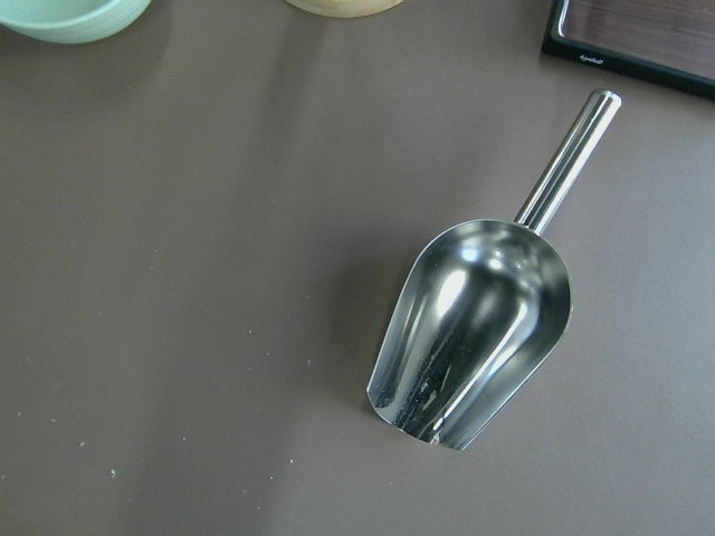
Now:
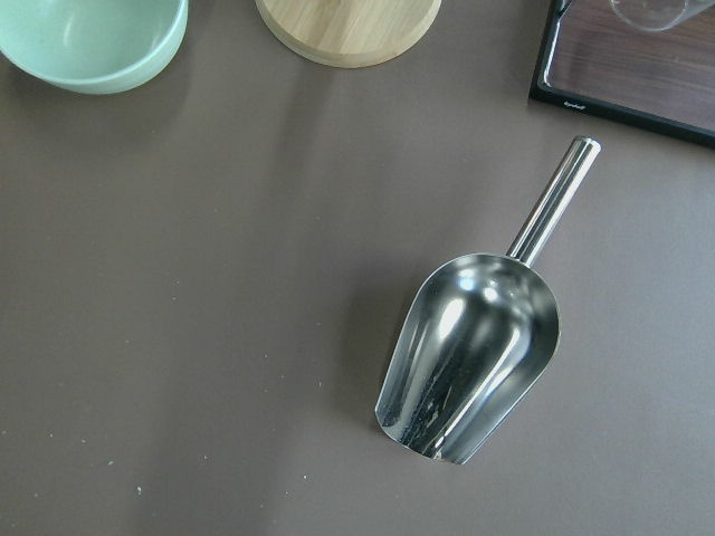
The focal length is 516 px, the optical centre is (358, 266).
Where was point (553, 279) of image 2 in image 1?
[565, 250]
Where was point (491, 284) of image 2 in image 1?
[496, 254]
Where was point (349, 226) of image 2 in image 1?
[341, 191]
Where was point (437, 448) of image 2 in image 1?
[435, 431]
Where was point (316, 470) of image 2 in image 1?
[304, 454]
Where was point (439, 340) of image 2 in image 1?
[438, 315]
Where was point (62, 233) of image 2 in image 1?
[30, 197]
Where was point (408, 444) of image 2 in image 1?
[402, 427]
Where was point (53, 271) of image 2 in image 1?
[20, 238]
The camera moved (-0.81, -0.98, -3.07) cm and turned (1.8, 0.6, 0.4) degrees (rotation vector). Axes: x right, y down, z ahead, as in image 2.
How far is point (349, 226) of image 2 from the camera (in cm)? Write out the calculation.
Same point in image 1: (341, 191)
Lens distortion: small
Without the rotation = (341, 191) rotated by (-1.8, -0.6, -0.4) degrees = (335, 208)
Shift in y = 208 - 226 = -18 px
Pixels from centre = 208 - 266 = -58 px
Depth = (focal length * move down - pixels from centre * move ahead) / shift = (516 * (-0.98) - (-58) * (-3.07)) / (-18) = (-505.68 - 178.06) / (-18) = -683.74 / (-18) = 38.0 cm
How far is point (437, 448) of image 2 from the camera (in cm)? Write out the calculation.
Same point in image 1: (435, 431)
Lens distortion: small
Without the rotation = (435, 431) rotated by (-1.8, -0.6, -0.4) degrees = (431, 448)
Shift in x = 431 - 437 = -6 px, too small to triangulate
Depth: about 34.2 cm
